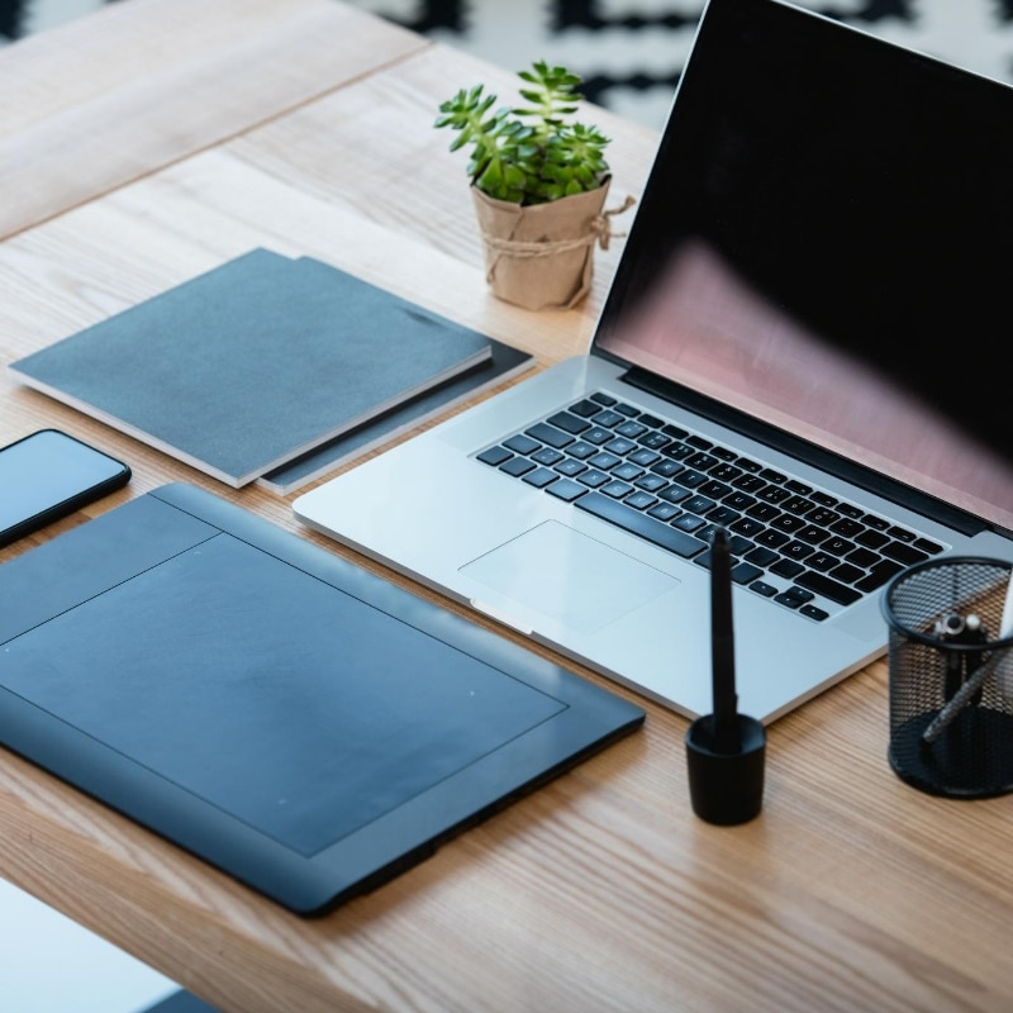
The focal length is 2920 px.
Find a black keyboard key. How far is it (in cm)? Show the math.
Location: (641, 524)
Endpoints: (580, 498), (702, 551)
Span in the image = √((702 - 580)² + (551 - 498)²) = 133 px
True span ≈ 7.2 cm
Depth = focal length × true span / span in the image = 2920 × 7.2 / 133 = 158.1 cm
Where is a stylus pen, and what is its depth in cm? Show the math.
Location: (723, 645)
Endpoints: (718, 528), (726, 751)
Span in the image = √((726 - 718)² + (751 - 528)²) = 223 px
True span ≈ 10.5 cm
Depth = focal length × true span / span in the image = 2920 × 10.5 / 223 = 137.5 cm
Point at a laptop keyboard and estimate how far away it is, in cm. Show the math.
Location: (704, 499)
Endpoints: (514, 434), (898, 571)
Span in the image = √((898 - 514)² + (571 - 434)²) = 408 px
True span ≈ 22.3 cm
Depth = focal length × true span / span in the image = 2920 × 22.3 / 408 = 159.6 cm
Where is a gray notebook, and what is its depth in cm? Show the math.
Location: (253, 364)
Endpoints: (25, 383), (485, 341)
Span in the image = √((485 - 25)² + (383 - 341)²) = 462 px
True span ≈ 27.5 cm
Depth = focal length × true span / span in the image = 2920 × 27.5 / 462 = 173.8 cm
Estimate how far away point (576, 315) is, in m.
1.827
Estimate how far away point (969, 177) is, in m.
1.560
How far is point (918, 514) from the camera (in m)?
1.581
